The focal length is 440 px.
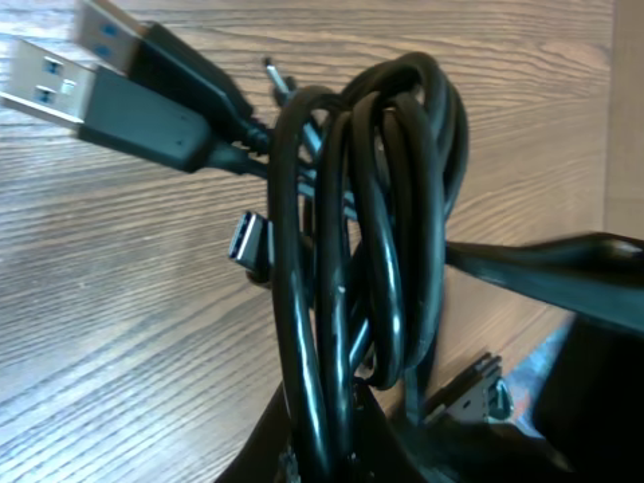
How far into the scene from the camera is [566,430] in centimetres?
13.7

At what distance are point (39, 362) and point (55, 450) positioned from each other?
0.172 ft

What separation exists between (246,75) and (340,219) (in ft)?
0.794

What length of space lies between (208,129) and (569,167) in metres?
0.680

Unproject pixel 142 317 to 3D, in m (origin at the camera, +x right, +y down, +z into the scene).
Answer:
(-0.108, 0.046, 0.264)

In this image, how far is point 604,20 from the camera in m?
0.664

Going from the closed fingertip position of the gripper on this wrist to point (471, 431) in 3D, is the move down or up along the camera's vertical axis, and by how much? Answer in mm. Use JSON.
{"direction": "down", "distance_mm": 27}

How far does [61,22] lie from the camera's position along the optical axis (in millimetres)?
219

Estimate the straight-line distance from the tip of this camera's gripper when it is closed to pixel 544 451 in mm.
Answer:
87

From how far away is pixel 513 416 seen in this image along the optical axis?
582mm

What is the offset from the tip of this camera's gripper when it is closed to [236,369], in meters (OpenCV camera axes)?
(-0.062, 0.057, 0.216)

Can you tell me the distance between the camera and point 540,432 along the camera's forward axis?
14.6 centimetres

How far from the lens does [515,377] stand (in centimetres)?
61.4

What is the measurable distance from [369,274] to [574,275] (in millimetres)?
49

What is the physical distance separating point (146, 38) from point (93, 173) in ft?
0.545

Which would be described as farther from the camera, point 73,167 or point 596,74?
point 596,74

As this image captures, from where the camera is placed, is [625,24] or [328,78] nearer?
[328,78]

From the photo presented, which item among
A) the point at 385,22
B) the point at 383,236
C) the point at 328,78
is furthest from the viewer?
the point at 385,22

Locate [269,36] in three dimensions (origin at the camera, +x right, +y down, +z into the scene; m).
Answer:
(-0.036, -0.138, 0.294)

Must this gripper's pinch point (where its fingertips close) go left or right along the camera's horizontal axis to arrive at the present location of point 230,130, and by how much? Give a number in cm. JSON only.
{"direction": "left", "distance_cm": 2.3}

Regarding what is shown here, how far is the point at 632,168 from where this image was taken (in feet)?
2.346

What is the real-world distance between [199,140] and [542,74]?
1.913 ft

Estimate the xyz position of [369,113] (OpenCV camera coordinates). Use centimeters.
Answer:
(0.9, -2.5, 8.6)

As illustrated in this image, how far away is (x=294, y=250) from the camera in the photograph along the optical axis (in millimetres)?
68

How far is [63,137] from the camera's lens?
0.742 feet

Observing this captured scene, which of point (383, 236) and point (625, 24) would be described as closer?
point (383, 236)

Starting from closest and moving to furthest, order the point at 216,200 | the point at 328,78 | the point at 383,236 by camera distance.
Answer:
the point at 383,236, the point at 216,200, the point at 328,78
